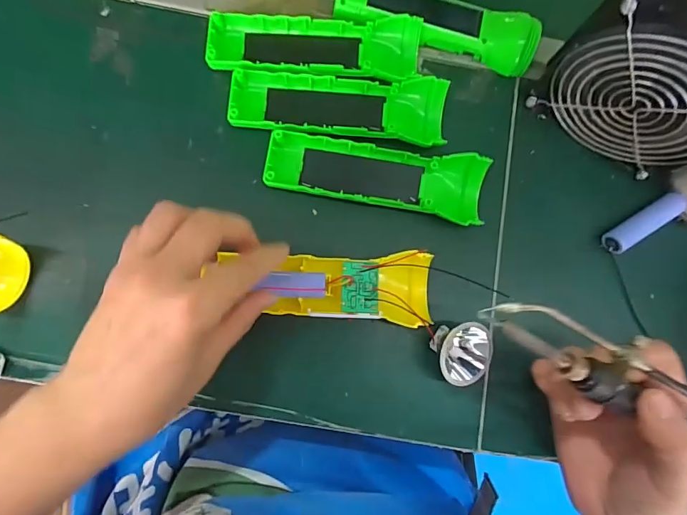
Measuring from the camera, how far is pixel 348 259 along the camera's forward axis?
28.8cm

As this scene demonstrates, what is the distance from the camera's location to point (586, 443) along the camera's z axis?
273mm

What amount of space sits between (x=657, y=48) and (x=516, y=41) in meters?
0.112

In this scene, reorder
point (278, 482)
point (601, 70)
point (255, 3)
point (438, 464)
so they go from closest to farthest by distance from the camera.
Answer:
point (601, 70) < point (278, 482) < point (255, 3) < point (438, 464)

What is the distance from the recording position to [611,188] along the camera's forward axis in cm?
33.6

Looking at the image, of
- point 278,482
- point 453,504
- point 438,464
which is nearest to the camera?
point 453,504

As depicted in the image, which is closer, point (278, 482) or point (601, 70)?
point (601, 70)

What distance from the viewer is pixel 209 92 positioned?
318 millimetres

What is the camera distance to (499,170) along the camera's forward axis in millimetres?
331

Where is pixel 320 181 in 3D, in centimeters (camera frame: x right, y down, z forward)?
(-5.7, -18.0, 97.2)

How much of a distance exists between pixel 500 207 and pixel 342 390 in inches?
7.36

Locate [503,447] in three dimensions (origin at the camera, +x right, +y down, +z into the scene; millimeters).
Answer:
(115, 137, 300)

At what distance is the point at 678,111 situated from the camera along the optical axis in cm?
26.5

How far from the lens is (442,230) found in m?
0.318

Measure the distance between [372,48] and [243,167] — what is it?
0.473 feet

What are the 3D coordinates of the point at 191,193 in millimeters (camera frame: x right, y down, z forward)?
(-117, -49, 312)

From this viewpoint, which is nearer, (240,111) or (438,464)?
(240,111)

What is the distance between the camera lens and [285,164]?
12.10 inches

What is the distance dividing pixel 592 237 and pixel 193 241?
0.974 ft

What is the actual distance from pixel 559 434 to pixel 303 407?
0.179 m

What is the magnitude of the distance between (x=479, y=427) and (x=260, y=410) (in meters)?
0.158

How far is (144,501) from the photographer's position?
0.305 m
